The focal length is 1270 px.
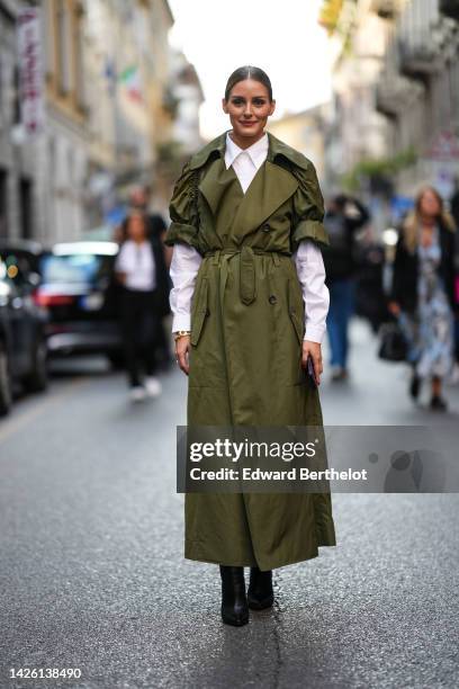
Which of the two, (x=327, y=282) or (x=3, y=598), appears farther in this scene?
(x=327, y=282)

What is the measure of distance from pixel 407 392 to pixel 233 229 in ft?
26.6

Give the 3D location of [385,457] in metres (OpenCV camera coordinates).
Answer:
(0.60, 0.44, 4.90)

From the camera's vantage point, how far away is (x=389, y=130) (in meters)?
53.0

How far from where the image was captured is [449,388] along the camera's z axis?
12406mm

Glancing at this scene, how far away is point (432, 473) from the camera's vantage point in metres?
5.57

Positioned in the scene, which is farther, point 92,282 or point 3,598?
point 92,282

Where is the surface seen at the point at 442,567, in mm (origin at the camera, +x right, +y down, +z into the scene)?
(883, 925, 5242)

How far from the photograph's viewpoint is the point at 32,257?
15.0 meters

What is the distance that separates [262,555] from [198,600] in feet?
2.07

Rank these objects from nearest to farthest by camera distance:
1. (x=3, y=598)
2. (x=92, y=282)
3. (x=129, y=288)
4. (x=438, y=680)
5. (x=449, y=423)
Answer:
(x=438, y=680)
(x=3, y=598)
(x=449, y=423)
(x=129, y=288)
(x=92, y=282)

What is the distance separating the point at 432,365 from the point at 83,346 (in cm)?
580

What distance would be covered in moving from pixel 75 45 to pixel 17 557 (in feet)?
117

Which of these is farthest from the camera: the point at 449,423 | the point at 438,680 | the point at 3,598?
the point at 449,423

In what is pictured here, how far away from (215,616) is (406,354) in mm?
6542

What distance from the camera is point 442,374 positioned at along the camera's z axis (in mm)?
10484

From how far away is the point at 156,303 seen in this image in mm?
12258

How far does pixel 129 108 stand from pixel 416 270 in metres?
47.9

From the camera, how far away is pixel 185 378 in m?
14.6

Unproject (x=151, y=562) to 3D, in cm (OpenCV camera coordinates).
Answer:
(-34, 94, 546)

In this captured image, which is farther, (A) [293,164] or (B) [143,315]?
(B) [143,315]

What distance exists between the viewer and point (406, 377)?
45.1 feet

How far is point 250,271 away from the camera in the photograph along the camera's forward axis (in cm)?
431
